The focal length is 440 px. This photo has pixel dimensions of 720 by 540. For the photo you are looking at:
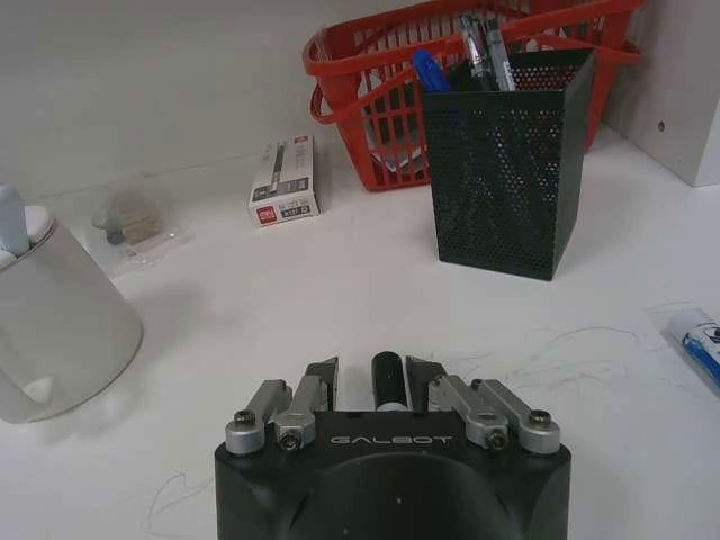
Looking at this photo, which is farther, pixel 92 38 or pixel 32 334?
pixel 92 38

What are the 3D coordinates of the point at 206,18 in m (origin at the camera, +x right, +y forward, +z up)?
(-0.148, 0.434, 0.255)

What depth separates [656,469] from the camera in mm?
163

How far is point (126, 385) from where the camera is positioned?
0.844 ft

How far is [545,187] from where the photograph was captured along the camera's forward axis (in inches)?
8.70

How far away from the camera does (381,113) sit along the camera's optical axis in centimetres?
32.3

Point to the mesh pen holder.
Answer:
[509, 158]

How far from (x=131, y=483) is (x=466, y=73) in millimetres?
279

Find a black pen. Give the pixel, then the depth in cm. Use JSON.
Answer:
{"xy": [388, 377], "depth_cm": 20.4}

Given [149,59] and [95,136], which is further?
[95,136]

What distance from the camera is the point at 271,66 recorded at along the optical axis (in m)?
0.463

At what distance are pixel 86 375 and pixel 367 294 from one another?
16.9 centimetres

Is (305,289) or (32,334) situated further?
(305,289)

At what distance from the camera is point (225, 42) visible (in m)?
0.447

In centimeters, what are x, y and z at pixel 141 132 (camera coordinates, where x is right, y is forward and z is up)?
(-24.7, 50.3, 16.4)

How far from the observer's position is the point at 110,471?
0.694 feet

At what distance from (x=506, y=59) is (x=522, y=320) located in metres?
0.149

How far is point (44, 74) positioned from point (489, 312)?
1.702 feet

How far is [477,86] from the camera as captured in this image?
257mm
